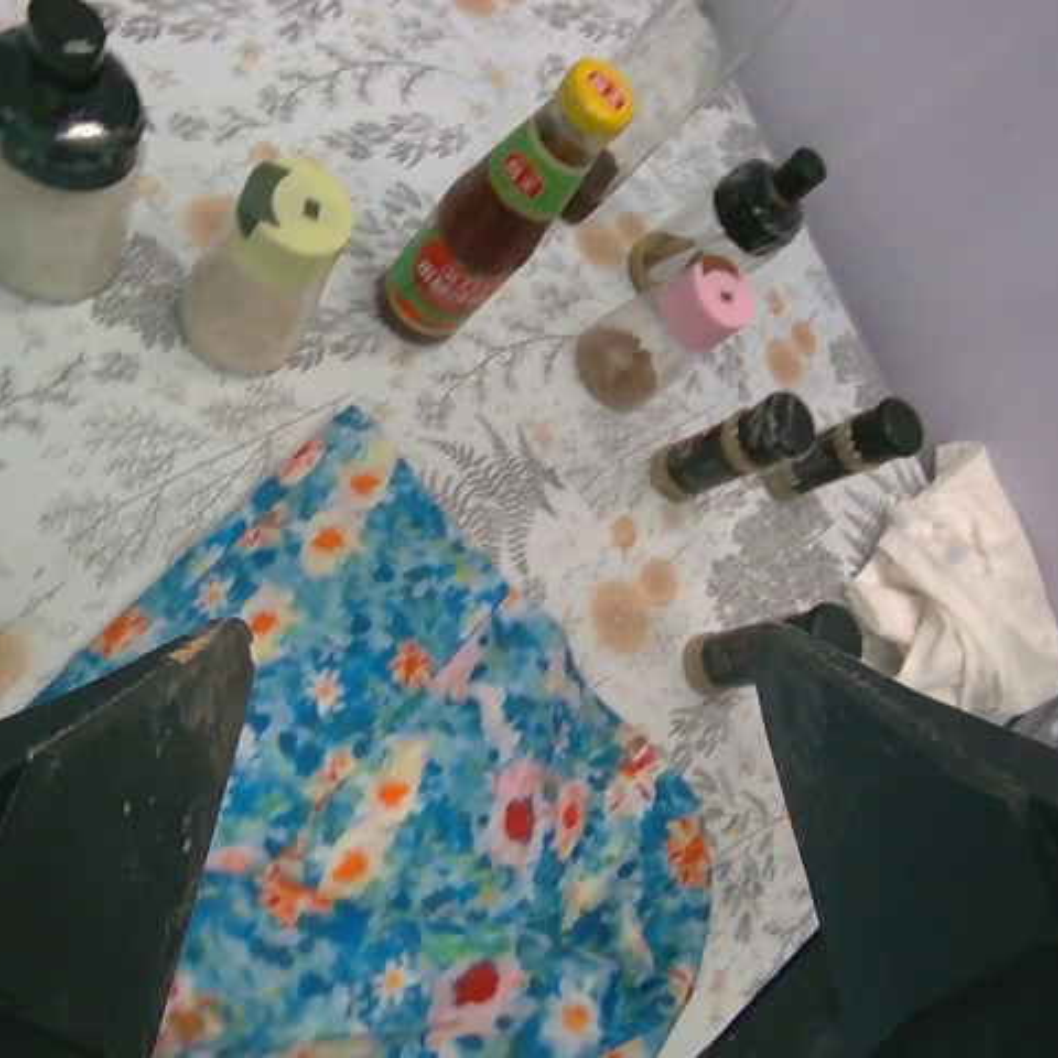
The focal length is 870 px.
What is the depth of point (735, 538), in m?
0.60
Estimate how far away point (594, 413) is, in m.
0.56
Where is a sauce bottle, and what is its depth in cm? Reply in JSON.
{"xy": [499, 208], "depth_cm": 40.0}
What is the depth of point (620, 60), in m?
0.51
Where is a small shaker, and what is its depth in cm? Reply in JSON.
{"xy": [763, 435], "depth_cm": 49.0}
